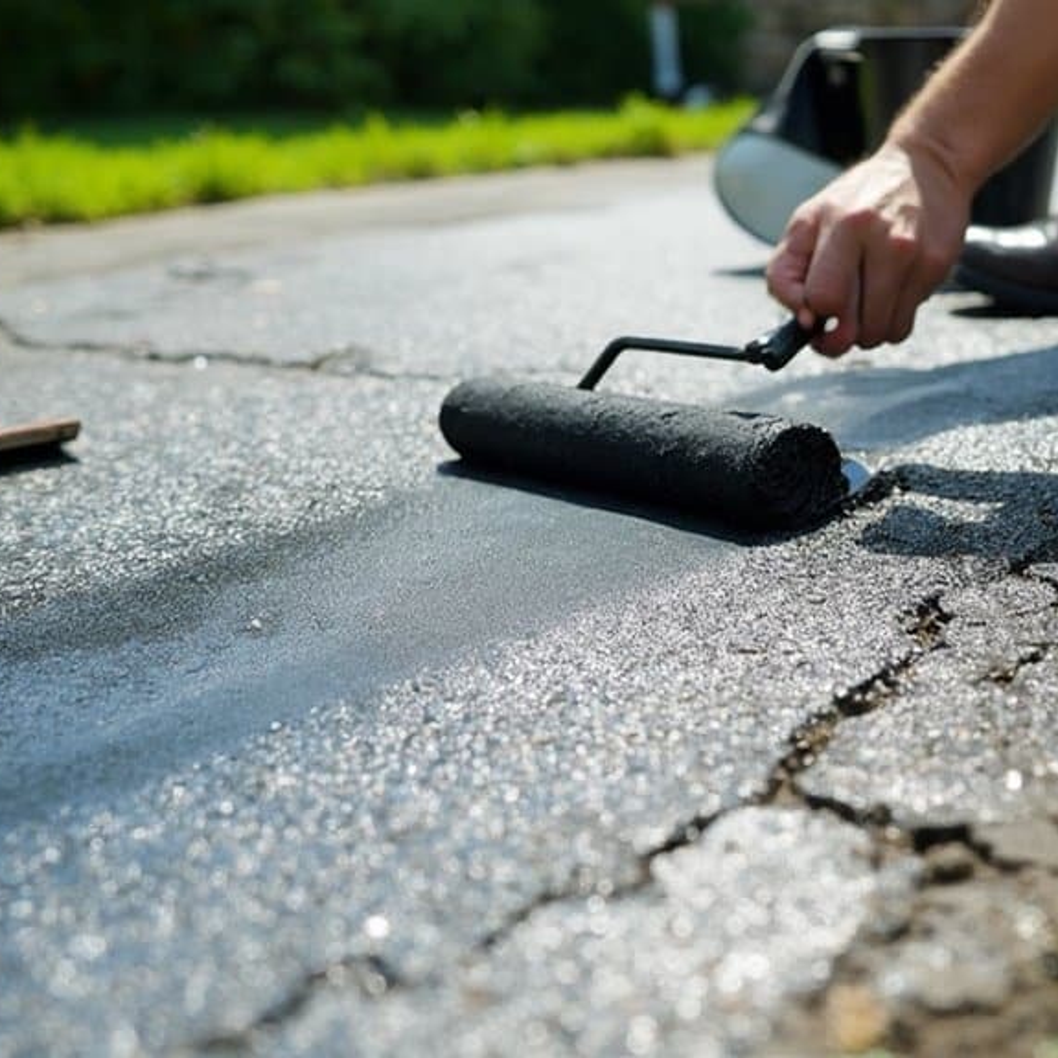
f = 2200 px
Question: Can you see whether the black bucket or the black roller sleeve is farther from the camera?
Answer: black bucket

Question: How long would a straight line from the black roller sleeve at (648, 451) to the black bucket at (854, 124) be in meters? Just the number.
Answer: 0.77

